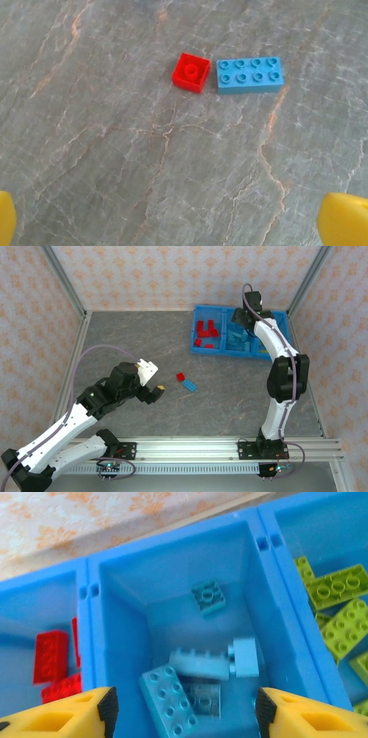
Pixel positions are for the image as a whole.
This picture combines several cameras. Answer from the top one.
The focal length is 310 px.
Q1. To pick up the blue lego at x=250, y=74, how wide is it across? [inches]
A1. about 1.4 inches

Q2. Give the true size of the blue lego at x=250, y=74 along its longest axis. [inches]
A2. about 2.5 inches

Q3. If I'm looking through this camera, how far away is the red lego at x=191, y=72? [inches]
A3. about 12.9 inches

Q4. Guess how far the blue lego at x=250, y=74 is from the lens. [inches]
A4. about 12.2 inches

